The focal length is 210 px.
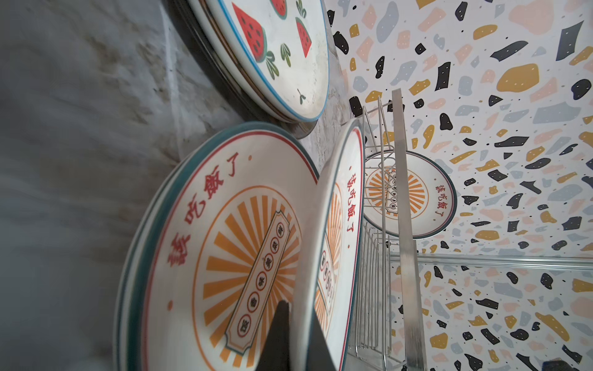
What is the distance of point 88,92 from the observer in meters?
0.093

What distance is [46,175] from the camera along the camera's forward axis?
0.080 meters

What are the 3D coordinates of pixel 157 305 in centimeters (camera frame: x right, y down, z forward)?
(-5.6, 4.2, 8.6)

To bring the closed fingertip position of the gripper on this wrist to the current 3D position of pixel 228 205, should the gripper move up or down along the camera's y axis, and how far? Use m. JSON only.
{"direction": "up", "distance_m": 0.045}

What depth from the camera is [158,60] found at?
0.396ft

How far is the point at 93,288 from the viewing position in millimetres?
89

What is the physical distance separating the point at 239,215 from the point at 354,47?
0.501 metres

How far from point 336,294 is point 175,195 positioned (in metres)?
0.155

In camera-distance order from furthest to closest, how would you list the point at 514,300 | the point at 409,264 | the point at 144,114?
the point at 514,300, the point at 409,264, the point at 144,114

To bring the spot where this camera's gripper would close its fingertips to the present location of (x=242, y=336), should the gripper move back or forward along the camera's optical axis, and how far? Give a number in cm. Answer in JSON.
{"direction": "forward", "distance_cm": 4.0}

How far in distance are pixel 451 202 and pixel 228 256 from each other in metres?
0.372

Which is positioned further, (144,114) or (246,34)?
(246,34)

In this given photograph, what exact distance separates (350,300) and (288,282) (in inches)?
2.71

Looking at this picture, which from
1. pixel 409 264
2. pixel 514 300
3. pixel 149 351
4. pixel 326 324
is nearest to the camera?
pixel 149 351

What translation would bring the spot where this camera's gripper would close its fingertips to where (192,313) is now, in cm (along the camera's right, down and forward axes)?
(-5.0, 0.4, 1.1)

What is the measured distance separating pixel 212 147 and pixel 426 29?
530 millimetres

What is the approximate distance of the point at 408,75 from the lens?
482 millimetres

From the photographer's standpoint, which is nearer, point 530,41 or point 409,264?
point 409,264

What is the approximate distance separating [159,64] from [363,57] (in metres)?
0.492

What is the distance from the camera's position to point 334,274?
183mm

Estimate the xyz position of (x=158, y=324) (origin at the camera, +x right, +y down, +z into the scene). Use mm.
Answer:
(-56, 50, 86)

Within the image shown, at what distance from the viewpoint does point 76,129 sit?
3.47 inches

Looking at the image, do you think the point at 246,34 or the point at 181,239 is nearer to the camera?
the point at 181,239

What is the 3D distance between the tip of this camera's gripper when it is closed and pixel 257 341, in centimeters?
7.2

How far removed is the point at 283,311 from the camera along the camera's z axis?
0.276 ft

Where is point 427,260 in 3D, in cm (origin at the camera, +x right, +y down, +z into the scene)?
(56.5, 25.4, 86.8)

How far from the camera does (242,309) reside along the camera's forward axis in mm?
135
